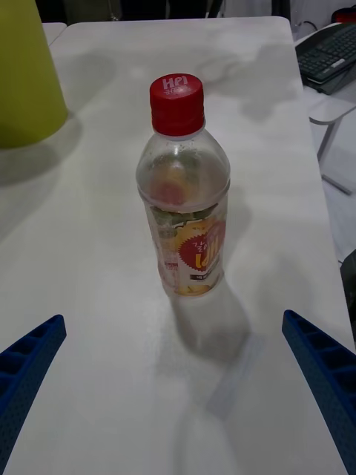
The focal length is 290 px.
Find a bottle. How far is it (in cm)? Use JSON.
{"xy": [183, 182], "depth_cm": 18.6}
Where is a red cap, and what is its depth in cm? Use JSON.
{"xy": [174, 105], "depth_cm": 15.4}
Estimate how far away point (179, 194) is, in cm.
19.0
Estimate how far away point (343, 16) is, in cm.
209.2
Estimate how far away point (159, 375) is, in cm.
26.6
